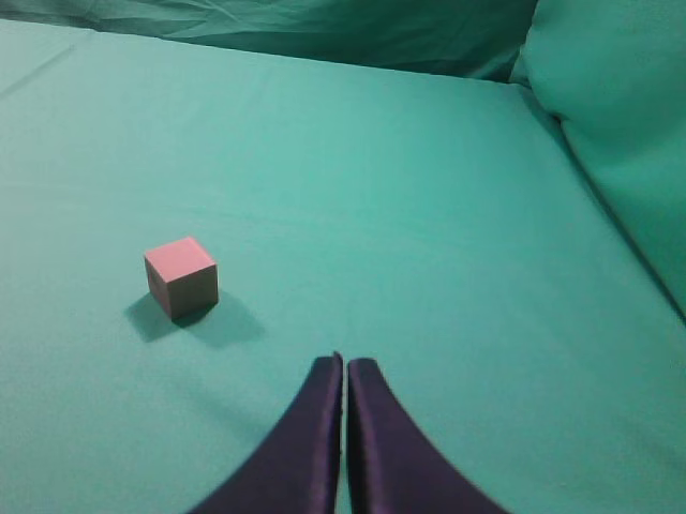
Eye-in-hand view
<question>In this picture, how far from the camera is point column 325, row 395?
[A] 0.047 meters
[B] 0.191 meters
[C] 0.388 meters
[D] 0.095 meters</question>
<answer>D</answer>
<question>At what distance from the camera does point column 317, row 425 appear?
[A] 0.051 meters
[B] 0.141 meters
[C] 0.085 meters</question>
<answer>C</answer>
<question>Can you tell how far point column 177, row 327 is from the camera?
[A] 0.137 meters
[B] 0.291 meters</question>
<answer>B</answer>
